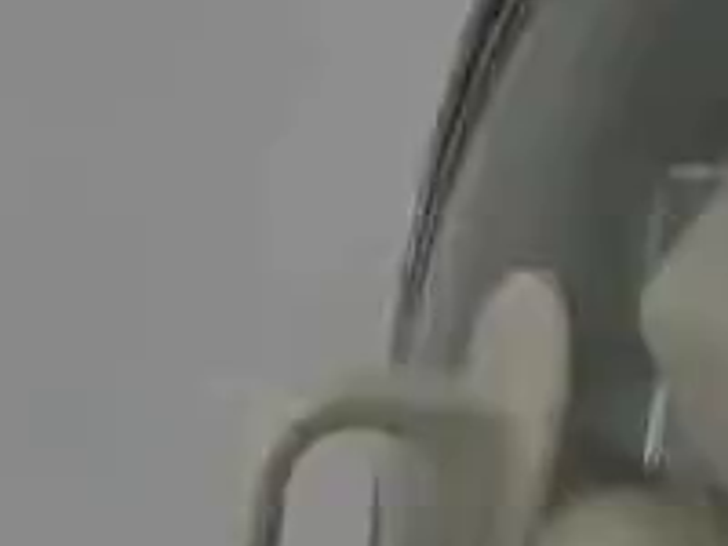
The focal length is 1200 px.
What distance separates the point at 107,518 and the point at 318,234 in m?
0.157

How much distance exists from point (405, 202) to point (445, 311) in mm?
252

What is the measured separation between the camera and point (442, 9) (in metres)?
0.567

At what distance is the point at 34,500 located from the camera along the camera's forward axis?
50.2 cm

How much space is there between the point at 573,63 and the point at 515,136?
22 millimetres

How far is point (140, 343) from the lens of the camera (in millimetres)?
520

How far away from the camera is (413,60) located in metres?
0.562

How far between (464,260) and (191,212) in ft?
0.819

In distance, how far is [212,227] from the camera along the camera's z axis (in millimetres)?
532

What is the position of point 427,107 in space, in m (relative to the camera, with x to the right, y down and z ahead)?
(0.026, -0.074, 0.562)

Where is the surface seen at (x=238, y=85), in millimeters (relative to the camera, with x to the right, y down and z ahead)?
(-57, -83, 541)

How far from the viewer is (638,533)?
0.274 metres

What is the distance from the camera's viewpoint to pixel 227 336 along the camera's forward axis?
53.0cm

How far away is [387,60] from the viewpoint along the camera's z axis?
559 mm

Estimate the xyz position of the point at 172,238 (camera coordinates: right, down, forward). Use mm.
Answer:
(-85, -15, 528)

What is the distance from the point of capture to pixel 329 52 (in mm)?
552

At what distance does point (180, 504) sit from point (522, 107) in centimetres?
29.7
